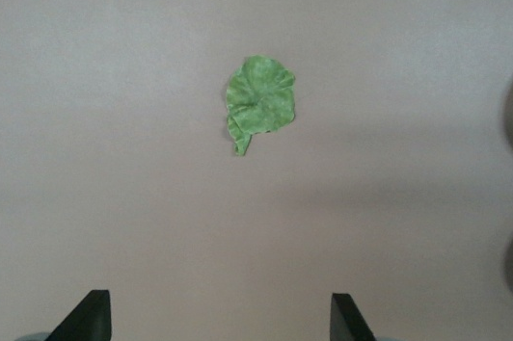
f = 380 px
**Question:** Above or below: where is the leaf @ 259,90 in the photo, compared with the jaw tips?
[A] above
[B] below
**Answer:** A

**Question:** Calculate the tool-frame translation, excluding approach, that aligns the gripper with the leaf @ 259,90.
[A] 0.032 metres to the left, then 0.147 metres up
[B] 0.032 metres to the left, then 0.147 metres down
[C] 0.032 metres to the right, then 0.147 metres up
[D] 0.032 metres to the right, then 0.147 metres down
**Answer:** C

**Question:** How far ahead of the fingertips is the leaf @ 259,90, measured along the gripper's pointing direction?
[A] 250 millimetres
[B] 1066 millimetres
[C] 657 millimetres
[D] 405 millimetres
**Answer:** D

